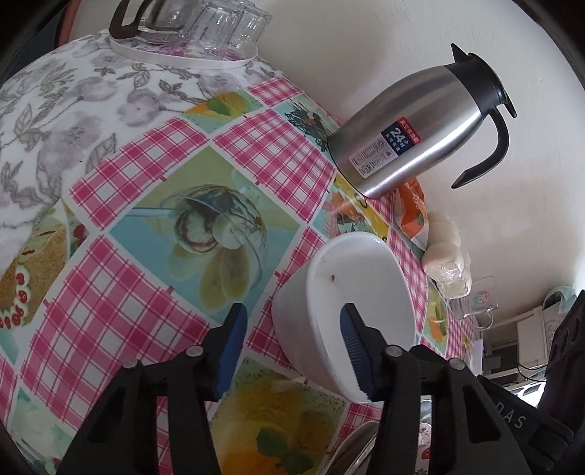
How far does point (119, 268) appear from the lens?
0.110 metres

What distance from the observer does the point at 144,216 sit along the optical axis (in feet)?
0.423

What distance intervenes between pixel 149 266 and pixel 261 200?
110mm

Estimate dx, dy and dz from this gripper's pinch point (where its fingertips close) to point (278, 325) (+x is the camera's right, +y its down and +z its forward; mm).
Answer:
(-9, 17, 19)

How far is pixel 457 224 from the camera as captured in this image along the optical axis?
43.3cm

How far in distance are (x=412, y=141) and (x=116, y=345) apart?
0.334m

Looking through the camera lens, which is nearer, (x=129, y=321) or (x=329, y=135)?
(x=129, y=321)

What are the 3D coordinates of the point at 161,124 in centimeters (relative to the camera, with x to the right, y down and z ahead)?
(-12.0, -11.6, 15.6)

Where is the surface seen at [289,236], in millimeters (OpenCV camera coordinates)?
(-2, -13, 198)

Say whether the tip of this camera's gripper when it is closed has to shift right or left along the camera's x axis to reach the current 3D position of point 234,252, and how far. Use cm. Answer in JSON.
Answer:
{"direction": "left", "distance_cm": 4.2}

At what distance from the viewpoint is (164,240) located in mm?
134

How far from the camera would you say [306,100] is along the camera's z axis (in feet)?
1.047

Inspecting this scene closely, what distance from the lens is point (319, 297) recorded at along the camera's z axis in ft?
0.633

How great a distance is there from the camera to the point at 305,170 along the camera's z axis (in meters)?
0.242

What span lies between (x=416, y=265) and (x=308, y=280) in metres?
0.301

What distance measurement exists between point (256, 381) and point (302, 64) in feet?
1.578

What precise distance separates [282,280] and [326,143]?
229 mm

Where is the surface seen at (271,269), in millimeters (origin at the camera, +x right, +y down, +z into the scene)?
(-16, 14, 176)

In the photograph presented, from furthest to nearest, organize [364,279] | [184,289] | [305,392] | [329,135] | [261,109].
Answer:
1. [329,135]
2. [261,109]
3. [364,279]
4. [305,392]
5. [184,289]

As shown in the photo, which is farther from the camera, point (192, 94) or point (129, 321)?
point (192, 94)

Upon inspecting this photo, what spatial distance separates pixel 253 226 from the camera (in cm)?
17.9

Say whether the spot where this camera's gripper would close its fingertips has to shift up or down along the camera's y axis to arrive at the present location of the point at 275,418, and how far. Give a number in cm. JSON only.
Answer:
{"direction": "down", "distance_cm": 9.0}

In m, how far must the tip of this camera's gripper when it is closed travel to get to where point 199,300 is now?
0.061

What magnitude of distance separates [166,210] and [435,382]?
0.594 feet

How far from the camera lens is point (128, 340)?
9.9cm

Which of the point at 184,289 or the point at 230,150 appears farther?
the point at 230,150

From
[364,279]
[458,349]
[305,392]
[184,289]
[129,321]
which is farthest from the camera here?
[458,349]
